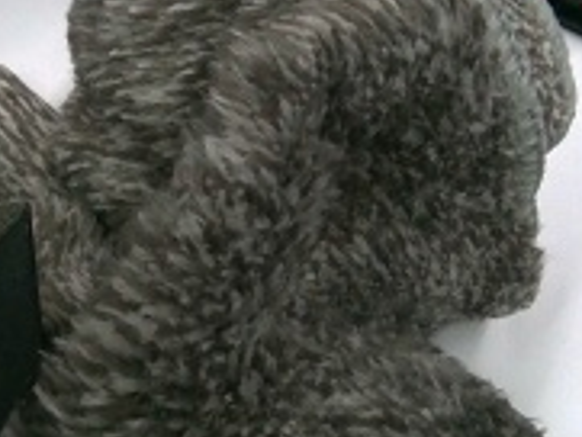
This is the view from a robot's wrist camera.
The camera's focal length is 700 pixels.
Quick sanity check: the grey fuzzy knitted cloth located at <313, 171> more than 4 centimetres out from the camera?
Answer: Yes.
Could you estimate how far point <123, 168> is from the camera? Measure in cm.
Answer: 11.9 centimetres.
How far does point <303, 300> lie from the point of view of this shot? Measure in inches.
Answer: 4.3 inches.
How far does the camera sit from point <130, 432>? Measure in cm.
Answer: 7.2 centimetres.
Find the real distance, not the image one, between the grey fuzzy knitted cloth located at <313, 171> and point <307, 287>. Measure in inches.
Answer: 1.2 inches.
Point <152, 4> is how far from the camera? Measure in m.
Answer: 0.116 metres.
